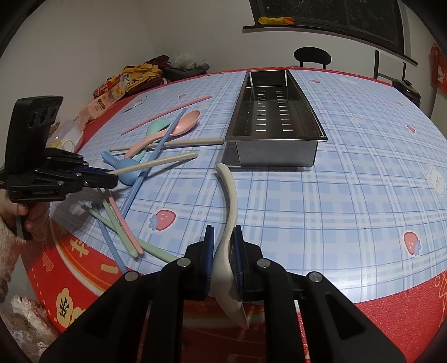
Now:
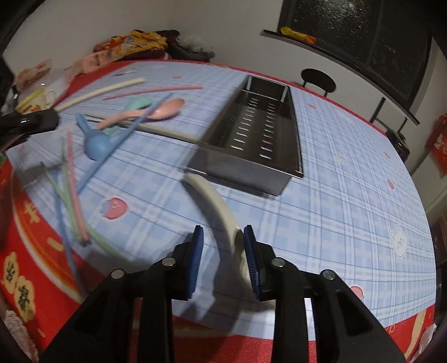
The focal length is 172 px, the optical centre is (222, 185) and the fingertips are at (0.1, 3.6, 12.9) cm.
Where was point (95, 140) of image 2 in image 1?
[127, 168]
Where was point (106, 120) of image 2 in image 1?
[132, 148]
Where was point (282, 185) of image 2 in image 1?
[312, 155]
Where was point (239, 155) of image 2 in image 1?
[264, 137]
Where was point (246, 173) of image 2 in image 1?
[275, 152]
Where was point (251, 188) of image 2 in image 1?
[285, 166]
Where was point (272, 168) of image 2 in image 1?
[297, 139]
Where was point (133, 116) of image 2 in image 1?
[157, 137]
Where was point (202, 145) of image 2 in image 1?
[227, 138]
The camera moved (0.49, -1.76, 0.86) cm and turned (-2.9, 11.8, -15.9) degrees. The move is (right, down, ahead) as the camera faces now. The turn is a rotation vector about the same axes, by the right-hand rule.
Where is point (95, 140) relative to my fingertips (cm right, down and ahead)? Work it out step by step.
Same point in image 1: (127, 168)
Lens distortion: too large to triangulate
Estimated depth: about 17.0 cm
Right of the camera: about -16.1 cm
Down from the camera: about -5.8 cm
Offset = (right, down, depth) - fingertips = (-16.1, -5.8, 17.0) - (0.1, 3.6, 12.9) = (-16.2, -9.4, 4.1) cm
Between the fingers? no
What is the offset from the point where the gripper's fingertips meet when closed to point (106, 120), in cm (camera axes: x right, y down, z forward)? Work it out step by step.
Same point in image 1: (132, 148)
Lens distortion: too large to triangulate
Estimated depth: about 19.7 cm
Right of the camera: about -16.9 cm
Down from the camera: about -9.6 cm
Offset = (right, down, depth) - fingertips = (-16.9, -9.6, 19.7) - (0.1, 3.6, 12.9) = (-17.0, -13.2, 6.8) cm
Between the fingers? no
